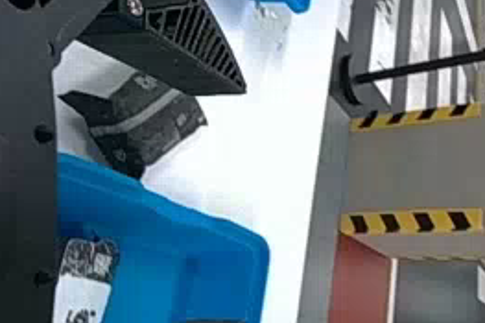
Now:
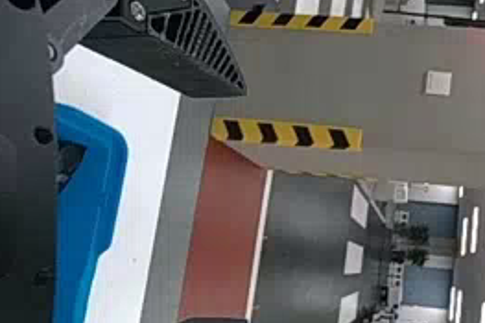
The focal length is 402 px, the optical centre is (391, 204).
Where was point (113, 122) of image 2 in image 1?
[258, 229]
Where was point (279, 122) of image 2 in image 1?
[400, 212]
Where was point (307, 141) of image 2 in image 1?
[428, 226]
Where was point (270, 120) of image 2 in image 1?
[391, 211]
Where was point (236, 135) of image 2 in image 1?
[362, 228]
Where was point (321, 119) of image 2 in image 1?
[440, 204]
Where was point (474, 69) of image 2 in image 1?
out of view
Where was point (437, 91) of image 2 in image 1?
out of view
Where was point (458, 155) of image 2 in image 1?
out of view
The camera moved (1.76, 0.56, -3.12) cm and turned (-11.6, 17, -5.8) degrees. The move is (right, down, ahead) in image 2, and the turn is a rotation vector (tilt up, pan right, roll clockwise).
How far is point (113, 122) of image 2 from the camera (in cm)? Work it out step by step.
In image 1: (258, 229)
Lens distortion: small
With the camera's turn undone = (258, 229) rotated by (11.6, -17, 5.8) degrees = (105, 121)
Shift in x = 105 - 113 = -8 px, too small to triangulate
Depth by eye ~ 48.4 cm
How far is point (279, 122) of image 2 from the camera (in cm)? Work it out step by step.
In image 1: (400, 212)
Lens distortion: small
With the camera's turn undone = (400, 212) rotated by (11.6, -17, 5.8) degrees = (280, 123)
Shift in x = 280 - 279 = 1 px, too small to triangulate
Depth by eye ~ 205.8 cm
